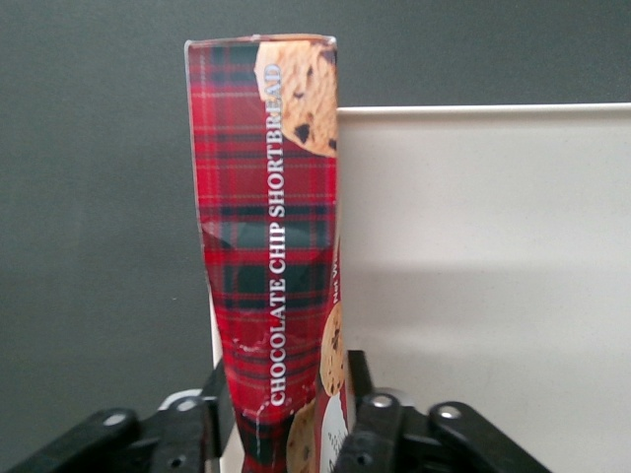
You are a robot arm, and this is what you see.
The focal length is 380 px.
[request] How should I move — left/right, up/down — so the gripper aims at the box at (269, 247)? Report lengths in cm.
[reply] 0.1 left; 6.0 up
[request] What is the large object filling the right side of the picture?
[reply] It is a white tray or shallow container with a raised rim.
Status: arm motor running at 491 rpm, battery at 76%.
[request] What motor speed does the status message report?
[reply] The arm motor is running at 491 rpm.
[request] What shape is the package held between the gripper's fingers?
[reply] Long and narrow, roughly rectangular
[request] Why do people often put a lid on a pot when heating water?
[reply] A lid keeps the heat in, so the water boils sooner.
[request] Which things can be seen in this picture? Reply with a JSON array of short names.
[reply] ["red tartan shortbread package", "white tray", "black gripper fingers", "dark grey surface"]
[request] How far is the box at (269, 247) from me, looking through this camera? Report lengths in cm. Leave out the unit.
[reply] 10.4
